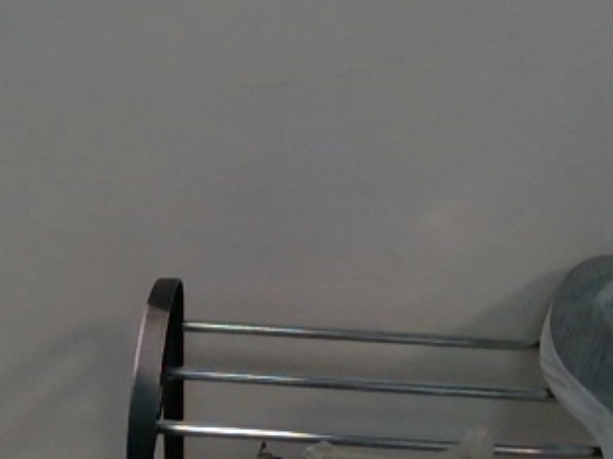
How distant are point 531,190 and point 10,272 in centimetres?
38.3

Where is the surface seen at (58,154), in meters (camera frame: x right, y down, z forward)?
(-0.174, -0.052, 0.543)

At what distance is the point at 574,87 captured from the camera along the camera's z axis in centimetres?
52.7

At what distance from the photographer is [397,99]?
52.8 cm

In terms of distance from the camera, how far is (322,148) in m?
0.542

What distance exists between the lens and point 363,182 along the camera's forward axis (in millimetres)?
552

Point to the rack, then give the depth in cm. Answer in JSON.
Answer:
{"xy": [160, 422], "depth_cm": 45.5}

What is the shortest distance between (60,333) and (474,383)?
329 mm

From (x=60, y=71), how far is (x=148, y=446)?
252mm

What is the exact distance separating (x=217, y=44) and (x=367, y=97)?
0.102 m

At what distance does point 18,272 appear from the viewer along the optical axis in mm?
588

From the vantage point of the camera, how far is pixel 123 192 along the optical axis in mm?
557

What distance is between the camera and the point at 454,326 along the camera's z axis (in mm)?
597

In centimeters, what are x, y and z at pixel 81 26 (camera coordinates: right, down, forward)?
(-14.3, -12.9, 50.3)

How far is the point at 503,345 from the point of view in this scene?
0.597 metres
